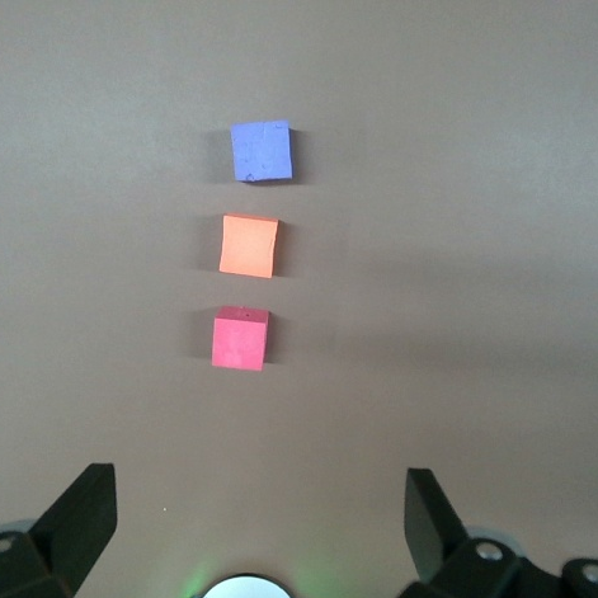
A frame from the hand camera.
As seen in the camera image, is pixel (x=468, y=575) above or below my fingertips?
below
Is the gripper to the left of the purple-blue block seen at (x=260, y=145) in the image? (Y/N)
N
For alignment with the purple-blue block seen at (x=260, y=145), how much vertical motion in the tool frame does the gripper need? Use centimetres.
21 up
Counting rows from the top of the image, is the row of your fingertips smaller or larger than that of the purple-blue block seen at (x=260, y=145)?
larger
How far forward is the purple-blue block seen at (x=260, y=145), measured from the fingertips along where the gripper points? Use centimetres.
38
